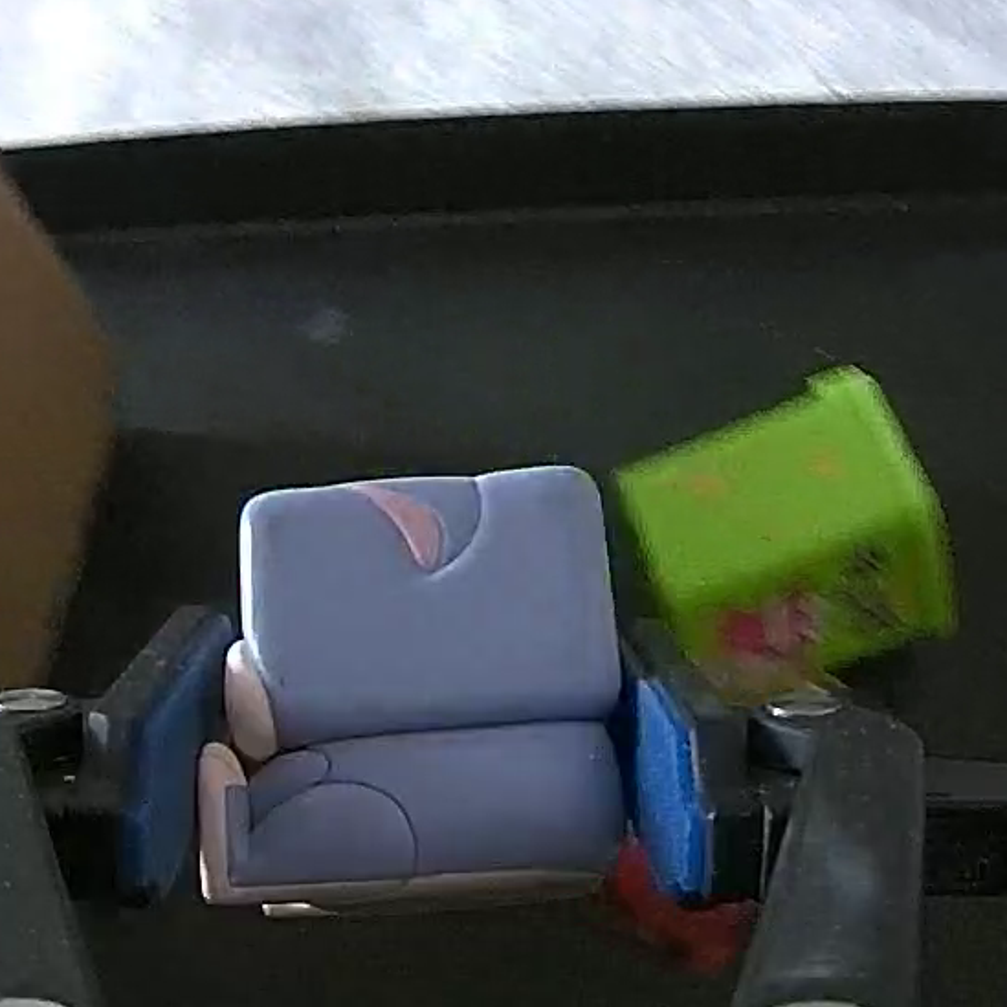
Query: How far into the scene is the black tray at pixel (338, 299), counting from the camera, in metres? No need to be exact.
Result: 0.32 metres.
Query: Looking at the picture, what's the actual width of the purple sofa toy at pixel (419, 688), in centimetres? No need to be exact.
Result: 4 centimetres wide.
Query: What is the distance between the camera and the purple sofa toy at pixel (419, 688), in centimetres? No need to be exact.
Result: I'd estimate 12 centimetres.
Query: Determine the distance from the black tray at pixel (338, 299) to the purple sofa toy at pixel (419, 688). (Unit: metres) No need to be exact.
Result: Somewhere around 0.21 metres.
